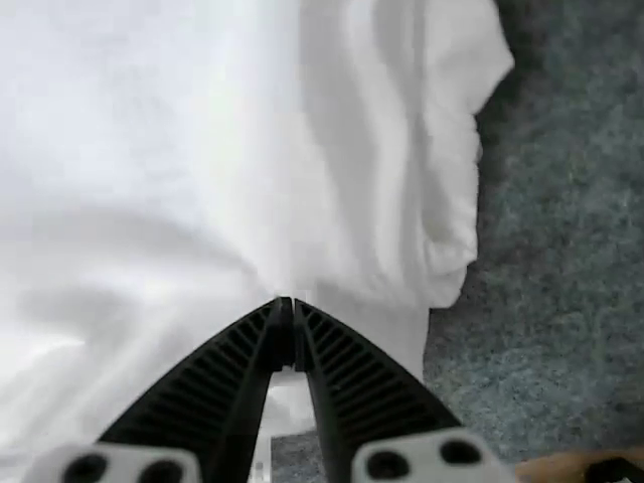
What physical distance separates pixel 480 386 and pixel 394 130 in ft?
0.348

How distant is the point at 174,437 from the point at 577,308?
0.450 feet

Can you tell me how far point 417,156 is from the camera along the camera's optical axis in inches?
5.02

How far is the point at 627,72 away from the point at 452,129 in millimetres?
48

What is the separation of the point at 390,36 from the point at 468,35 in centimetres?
1.9

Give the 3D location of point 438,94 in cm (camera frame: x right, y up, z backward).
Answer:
(3.4, 3.8, -12.1)

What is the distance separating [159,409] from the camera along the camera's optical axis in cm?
8.7

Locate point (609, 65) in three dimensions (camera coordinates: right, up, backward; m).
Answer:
(0.079, 0.045, -0.121)

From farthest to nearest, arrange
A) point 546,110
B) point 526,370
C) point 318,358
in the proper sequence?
point 526,370, point 546,110, point 318,358

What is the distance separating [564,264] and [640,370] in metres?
0.059

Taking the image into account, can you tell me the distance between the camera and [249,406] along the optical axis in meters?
0.097

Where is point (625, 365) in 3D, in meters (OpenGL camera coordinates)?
(0.115, -0.047, -0.166)

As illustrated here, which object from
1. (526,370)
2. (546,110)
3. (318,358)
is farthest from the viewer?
(526,370)

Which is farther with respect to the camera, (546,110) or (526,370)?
(526,370)

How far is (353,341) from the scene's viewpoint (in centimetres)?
10.9

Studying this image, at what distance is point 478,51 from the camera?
11.7 centimetres

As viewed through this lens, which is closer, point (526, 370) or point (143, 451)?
point (143, 451)

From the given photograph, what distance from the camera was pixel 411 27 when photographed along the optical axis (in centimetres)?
11.4

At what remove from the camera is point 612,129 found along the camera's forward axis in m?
0.128

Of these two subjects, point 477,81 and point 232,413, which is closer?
point 232,413

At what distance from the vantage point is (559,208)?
5.49 inches

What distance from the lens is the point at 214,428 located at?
83 mm
